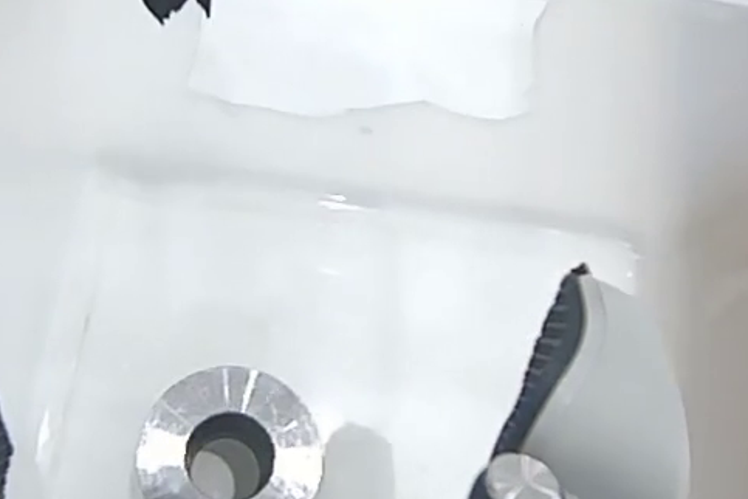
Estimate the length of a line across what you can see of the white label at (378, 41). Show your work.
Real span ~ 7.1 cm
Edges: (209, 14), (530, 65)
Span in pixels = sqrt((530 - 209)**2 + (65 - 14)**2) = 325 px
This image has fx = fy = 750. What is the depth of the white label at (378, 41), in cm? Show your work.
Depth = focal length * real span / span in pixels = 750 * 7.1 / 325 = 16.4 cm
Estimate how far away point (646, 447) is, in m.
0.092
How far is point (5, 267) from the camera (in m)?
0.204
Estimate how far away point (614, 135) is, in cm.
18.4
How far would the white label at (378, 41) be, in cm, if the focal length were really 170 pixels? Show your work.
Depth = focal length * real span / span in pixels = 170 * 7.1 / 325 = 3.7 cm
